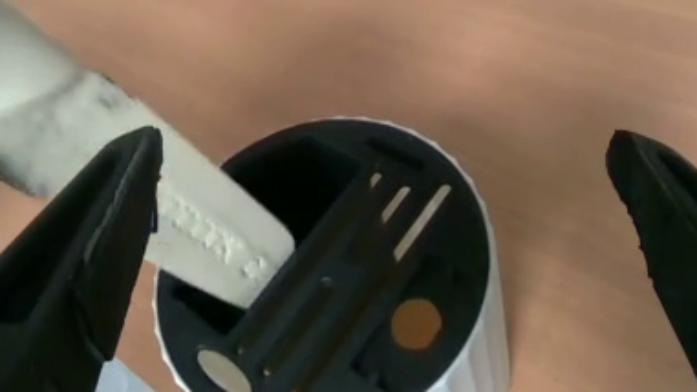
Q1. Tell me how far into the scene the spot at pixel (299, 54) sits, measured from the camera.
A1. roughly 632 mm

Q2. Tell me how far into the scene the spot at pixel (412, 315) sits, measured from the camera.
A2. roughly 240 mm

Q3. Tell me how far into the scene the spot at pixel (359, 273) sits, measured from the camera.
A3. roughly 252 mm

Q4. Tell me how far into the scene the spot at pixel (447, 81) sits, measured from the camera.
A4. roughly 565 mm

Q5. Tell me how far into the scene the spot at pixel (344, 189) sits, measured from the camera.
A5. roughly 292 mm

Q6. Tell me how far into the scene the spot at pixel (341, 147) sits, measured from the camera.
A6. roughly 284 mm

